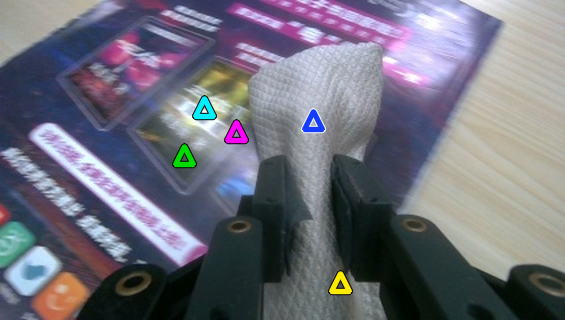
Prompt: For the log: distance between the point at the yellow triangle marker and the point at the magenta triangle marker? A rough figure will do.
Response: 8 cm

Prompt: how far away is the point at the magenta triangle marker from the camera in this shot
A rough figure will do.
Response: 13 cm

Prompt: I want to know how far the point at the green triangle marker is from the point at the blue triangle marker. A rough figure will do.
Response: 6 cm

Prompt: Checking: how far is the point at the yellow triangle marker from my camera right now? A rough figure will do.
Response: 7 cm

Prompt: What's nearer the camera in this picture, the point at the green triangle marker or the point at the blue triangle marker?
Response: the point at the blue triangle marker

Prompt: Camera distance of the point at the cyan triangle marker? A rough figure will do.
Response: 13 cm

